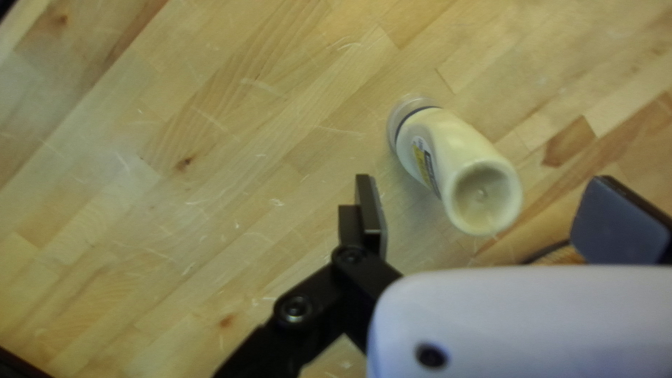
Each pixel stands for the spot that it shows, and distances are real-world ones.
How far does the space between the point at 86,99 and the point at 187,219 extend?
0.126 m

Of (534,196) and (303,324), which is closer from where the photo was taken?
(303,324)

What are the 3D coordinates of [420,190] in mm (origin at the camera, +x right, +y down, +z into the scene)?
(82, 6, 327)

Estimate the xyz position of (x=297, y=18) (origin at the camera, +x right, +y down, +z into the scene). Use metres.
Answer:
(-0.023, -0.123, 0.274)

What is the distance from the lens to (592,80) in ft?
0.971

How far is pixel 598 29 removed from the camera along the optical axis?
282 millimetres

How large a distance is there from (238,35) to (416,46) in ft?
0.445

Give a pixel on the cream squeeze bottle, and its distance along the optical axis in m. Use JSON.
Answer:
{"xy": [455, 154], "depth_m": 0.182}

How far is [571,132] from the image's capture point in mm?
311

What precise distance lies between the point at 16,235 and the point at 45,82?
15.0 centimetres

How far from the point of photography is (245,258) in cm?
34.9

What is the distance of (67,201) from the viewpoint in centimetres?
32.3

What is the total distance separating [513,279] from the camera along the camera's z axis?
0.291ft

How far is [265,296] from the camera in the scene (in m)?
0.366

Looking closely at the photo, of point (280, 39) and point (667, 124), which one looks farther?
point (667, 124)

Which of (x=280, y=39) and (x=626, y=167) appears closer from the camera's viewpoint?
(x=280, y=39)

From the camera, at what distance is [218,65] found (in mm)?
285

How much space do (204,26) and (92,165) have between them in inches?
6.00
